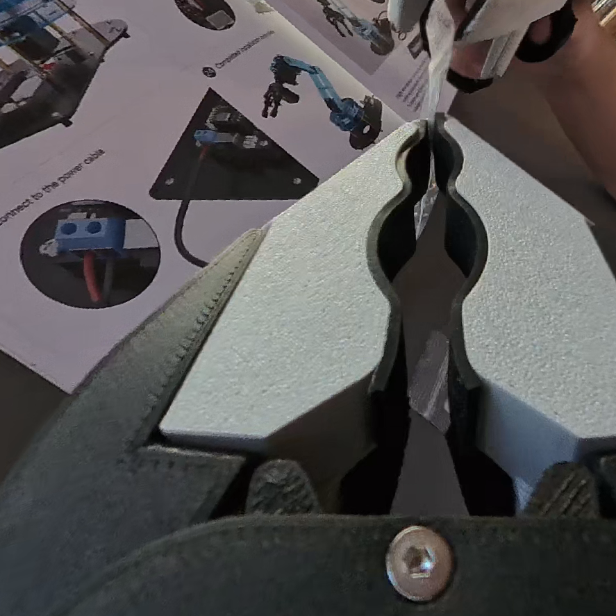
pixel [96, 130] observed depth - 0.195 m
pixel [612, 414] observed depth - 0.065 m
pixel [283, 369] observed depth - 0.079 m
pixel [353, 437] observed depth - 0.078 m
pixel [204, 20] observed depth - 0.227 m
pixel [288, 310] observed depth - 0.086 m
